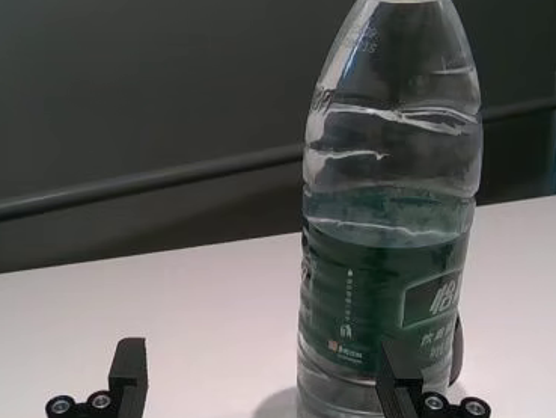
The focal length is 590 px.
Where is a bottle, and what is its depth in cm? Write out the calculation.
Position in the image: (392, 150)
Edges: (304, 185), (473, 198)
Span in pixels = √((473 − 304)² + (198 − 185)²) = 169 px
Actual span ≈ 5.8 cm
Distance = focal length × actual span ÷ span in pixels = 590 × 5.8 ÷ 169 = 20.2 cm
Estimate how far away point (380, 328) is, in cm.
21.2
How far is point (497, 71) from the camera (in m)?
1.12
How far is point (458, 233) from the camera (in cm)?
20.5
